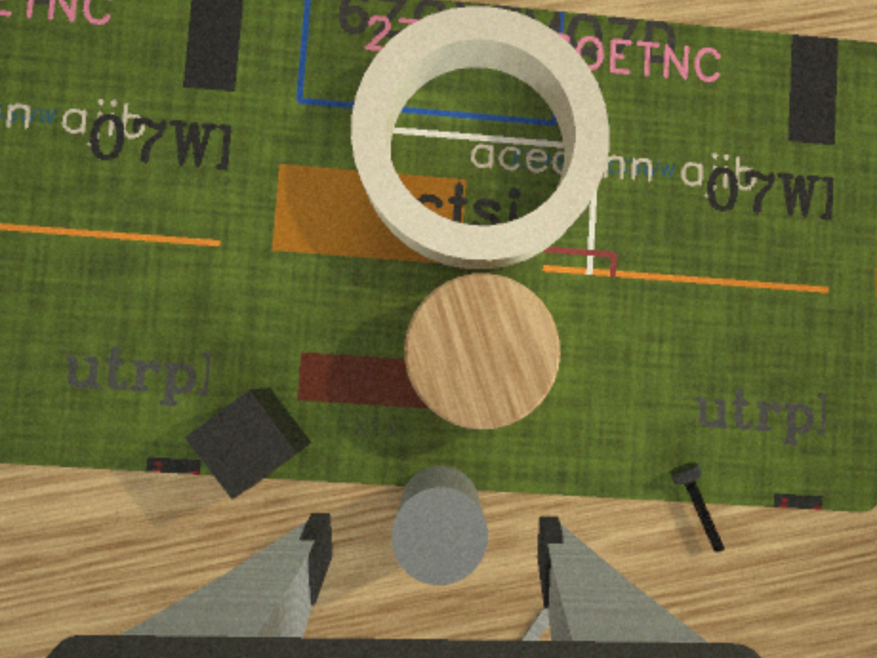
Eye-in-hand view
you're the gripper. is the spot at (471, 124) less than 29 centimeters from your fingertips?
yes
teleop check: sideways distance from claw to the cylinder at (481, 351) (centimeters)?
1.2 centimeters to the right
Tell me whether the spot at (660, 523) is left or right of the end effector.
right
